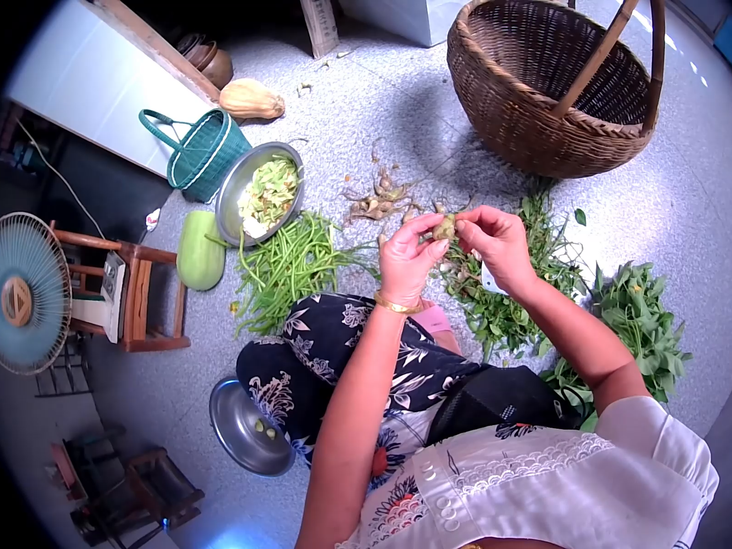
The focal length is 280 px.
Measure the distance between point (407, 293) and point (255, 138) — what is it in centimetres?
93.4

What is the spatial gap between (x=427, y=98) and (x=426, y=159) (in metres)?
0.240

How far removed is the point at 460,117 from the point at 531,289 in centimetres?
67.3

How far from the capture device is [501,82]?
0.349 metres

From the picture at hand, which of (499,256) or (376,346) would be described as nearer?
(499,256)

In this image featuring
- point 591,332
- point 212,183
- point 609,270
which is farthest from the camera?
point 212,183

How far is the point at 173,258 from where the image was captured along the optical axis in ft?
2.666

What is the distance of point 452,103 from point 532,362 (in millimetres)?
793

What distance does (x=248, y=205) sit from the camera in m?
0.854

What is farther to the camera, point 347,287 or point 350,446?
point 347,287

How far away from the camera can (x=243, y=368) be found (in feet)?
1.231

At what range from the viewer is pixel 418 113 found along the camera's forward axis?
29.74 inches

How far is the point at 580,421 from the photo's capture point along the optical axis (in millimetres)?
272

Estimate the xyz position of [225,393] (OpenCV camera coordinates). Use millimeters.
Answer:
(-468, 380, 776)

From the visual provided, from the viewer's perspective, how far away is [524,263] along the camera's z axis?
271 mm

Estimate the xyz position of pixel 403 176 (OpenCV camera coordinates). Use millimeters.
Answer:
(102, -274, 750)

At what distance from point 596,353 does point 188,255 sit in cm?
95.1

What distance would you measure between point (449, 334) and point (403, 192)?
395 mm

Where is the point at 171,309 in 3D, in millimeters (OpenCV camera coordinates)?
(-790, 132, 928)

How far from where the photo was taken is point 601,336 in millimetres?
238

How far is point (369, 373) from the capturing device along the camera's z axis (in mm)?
315

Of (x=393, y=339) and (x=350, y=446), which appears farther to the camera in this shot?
(x=393, y=339)

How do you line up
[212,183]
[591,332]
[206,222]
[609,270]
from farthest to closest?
[212,183], [206,222], [609,270], [591,332]
